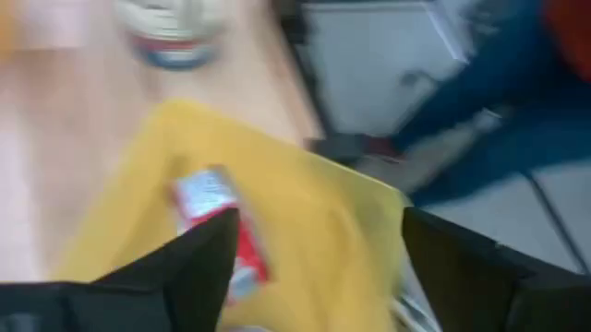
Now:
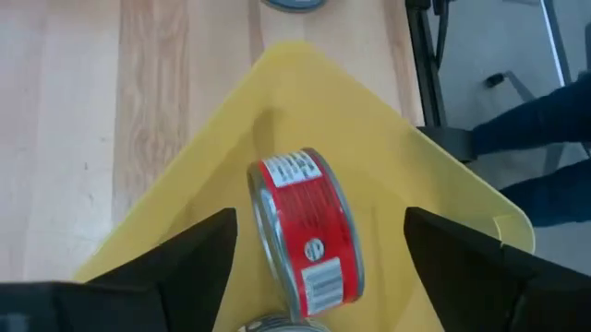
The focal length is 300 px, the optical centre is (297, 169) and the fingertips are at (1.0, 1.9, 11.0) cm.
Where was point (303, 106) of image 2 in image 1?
[203, 148]
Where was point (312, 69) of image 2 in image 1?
[197, 118]
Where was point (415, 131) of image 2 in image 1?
[303, 151]
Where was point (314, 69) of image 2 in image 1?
[198, 118]
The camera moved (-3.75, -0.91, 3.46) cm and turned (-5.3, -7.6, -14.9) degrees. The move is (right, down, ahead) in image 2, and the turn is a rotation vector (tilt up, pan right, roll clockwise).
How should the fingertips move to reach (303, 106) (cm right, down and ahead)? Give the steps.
In image 1: (203, 148)
Lens distortion: small
Without the rotation = (203, 148) rotated by (5.3, 7.6, 14.9) degrees = (256, 103)
Parallax in x = 256 − 303 = -47 px
Pixels from centre = 256 − 297 = -41 px
Depth = (focal length × move right − pixels from centre × move ahead) / parallax = (300 × (-3.75) − (-41) × 3.46) / (-47) = (-1125 − (-141.86)) / (-47) = -983.14 / (-47) = 20.9 cm
Right of the camera = (x − centre x) × depth / focal length = (303 − 297) × 20.9 / 300 = 0.4 cm
Down from the camera = (y − centre y) × depth / focal length = (106 − 169) × 20.9 / 300 = -4.4 cm
Offset = (right, down, depth) − fingertips = (0.4, -4.4, 20.9) − (1.0, 1.9, 11.0) = (-0.6, -6.3, 9.9) cm
Between the fingers? no
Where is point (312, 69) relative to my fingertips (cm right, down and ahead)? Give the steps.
In image 1: (197, 118)
Lens distortion: small
Without the rotation = (197, 118) rotated by (5.3, 7.6, 14.9) degrees = (257, 72)
Parallax in x = 257 − 312 = -55 px
Pixels from centre = 257 − 297 = -40 px
Depth = (focal length × move right − pixels from centre × move ahead) / parallax = (300 × (-3.75) − (-40) × 3.46) / (-55) = (-1125 − (-138.4)) / (-55) = -986.6 / (-55) = 17.9 cm
Right of the camera = (x − centre x) × depth / focal length = (312 − 297) × 17.9 / 300 = 0.9 cm
Down from the camera = (y − centre y) × depth / focal length = (69 − 169) × 17.9 / 300 = -6.0 cm
Offset = (right, down, depth) − fingertips = (0.9, -6.0, 17.9) − (1.0, 1.9, 11.0) = (-0.1, -7.9, 6.9) cm
Between the fingers? no
